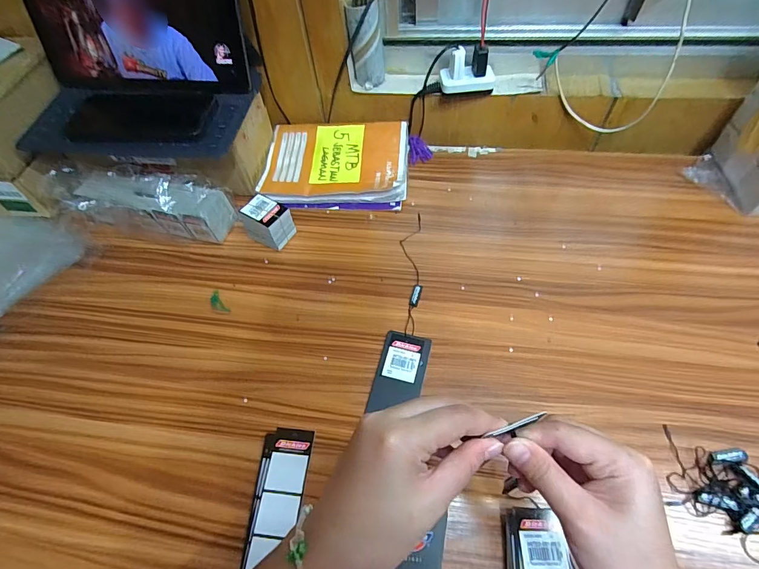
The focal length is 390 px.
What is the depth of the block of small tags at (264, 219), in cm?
49.8
